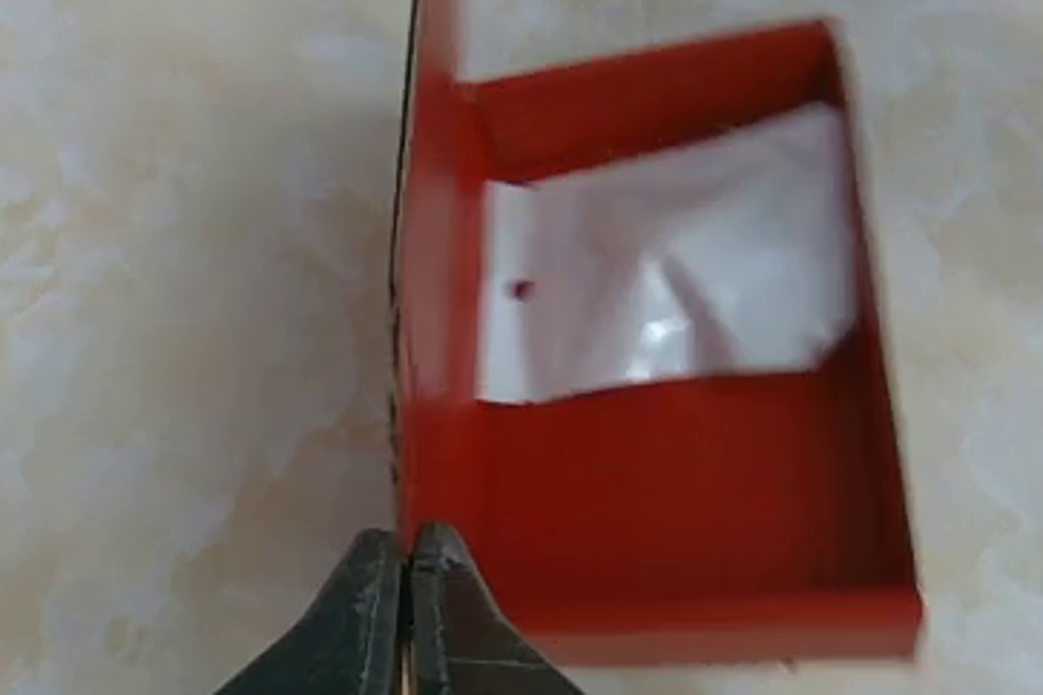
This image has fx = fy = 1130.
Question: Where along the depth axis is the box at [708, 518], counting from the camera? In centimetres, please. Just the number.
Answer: 21.7

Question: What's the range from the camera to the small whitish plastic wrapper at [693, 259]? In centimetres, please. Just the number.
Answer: 23.6

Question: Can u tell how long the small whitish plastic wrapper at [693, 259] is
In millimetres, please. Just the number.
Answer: 77

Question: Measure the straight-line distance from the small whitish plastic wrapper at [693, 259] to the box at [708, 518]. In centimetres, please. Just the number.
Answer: 5.6

